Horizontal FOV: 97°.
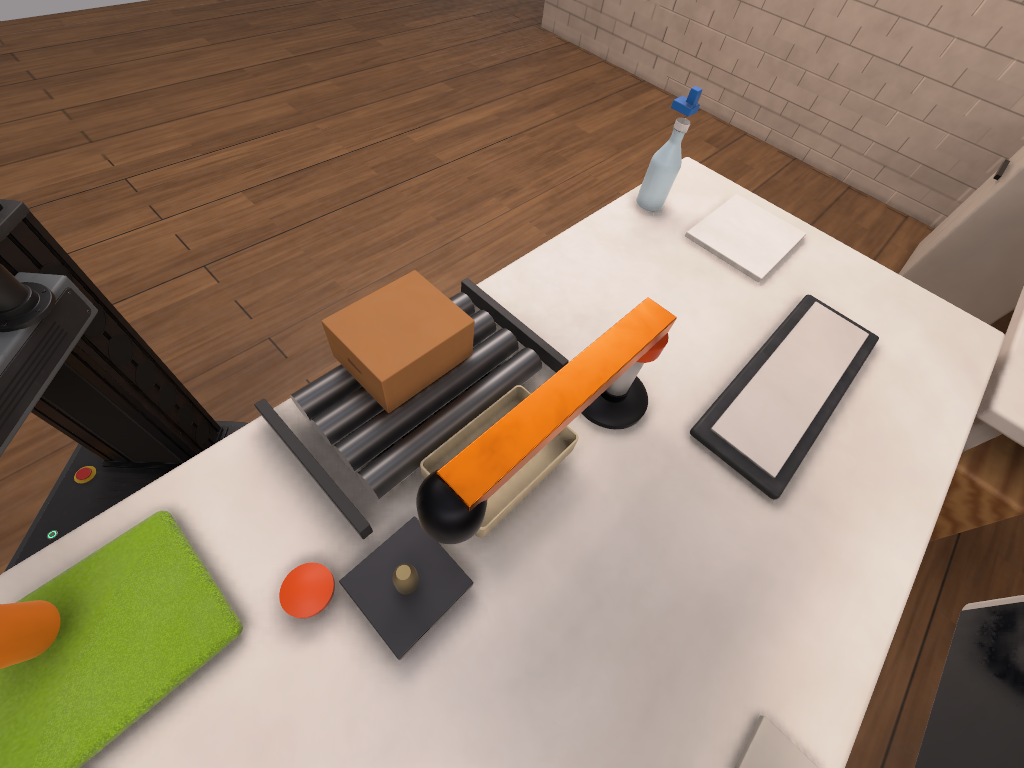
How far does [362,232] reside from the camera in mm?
2173

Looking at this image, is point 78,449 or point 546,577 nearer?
point 546,577

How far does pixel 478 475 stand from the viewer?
0.497 metres

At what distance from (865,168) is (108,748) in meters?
4.019

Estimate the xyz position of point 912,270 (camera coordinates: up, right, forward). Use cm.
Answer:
(58.5, 206.3, 232.0)

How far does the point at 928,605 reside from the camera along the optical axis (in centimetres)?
149.0

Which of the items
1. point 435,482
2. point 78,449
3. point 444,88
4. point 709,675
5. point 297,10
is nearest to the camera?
point 435,482

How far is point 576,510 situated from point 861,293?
3.180 feet

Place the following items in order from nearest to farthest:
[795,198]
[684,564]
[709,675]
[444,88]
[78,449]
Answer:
1. [709,675]
2. [684,564]
3. [78,449]
4. [795,198]
5. [444,88]

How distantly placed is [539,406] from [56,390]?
1.003m

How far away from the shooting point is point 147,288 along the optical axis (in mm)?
1837

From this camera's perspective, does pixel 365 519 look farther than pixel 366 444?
No

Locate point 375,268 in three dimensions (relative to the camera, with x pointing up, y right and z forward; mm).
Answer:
(526, -621, 2050)

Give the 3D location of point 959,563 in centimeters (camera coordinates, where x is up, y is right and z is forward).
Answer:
(-63.2, 157.5, 158.5)

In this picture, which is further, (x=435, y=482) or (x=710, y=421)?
(x=710, y=421)

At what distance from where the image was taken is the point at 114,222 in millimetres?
2019

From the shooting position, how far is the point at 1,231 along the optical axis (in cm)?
64.4

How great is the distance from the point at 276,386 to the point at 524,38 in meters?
3.635

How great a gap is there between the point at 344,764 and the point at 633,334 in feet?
2.115

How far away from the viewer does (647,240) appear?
1146mm

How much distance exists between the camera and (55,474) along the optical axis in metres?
1.398

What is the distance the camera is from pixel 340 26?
3417 mm

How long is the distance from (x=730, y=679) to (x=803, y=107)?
3.560 m
